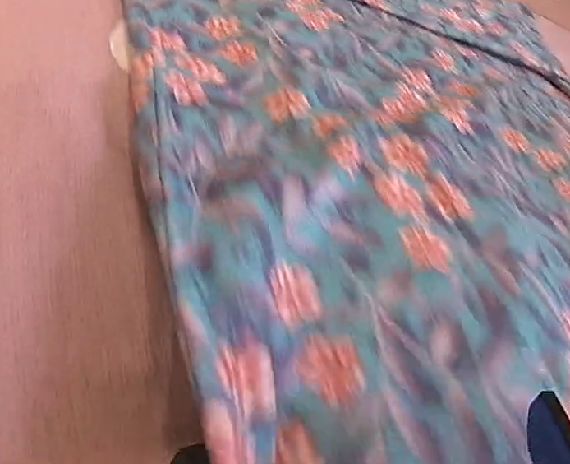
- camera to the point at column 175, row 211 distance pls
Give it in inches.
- Maybe 5.4 inches.
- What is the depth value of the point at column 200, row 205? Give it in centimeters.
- Looks like 14.3 centimeters.
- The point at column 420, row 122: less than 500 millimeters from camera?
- yes
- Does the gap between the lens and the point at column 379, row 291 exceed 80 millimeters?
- yes
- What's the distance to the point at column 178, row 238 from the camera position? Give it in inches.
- 5.2 inches, roughly.
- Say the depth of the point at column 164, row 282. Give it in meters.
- The depth is 0.130 meters.
